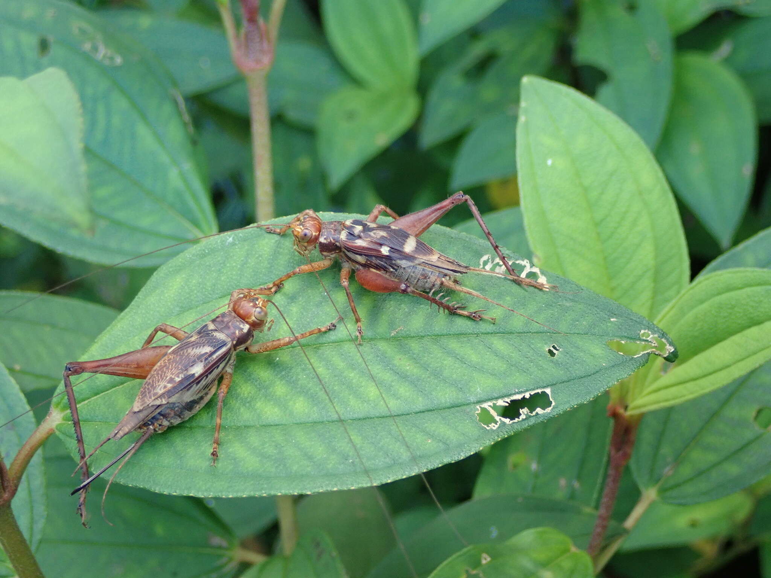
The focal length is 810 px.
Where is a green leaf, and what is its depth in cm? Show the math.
Pixel: (390, 352)
Edges: (61, 403), (668, 343)
Span in the image = √((668 − 61)² + (403 − 343)²) = 610 px
Physical span ≈ 7.2 cm
Depth = focal length × physical span / span in the image = 810 × 7.2 / 610 = 9.6 cm
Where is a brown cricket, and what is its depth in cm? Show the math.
Pixel: (393, 257)
Edges: (266, 229), (550, 286)
Span in the image = √((550 − 266)² + (286 − 229)²) = 290 px
Physical span ≈ 4.3 cm
Depth = focal length × physical span / span in the image = 810 × 4.3 / 290 = 12.0 cm
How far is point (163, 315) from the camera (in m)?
0.105
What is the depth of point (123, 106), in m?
0.139
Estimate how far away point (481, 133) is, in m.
0.164
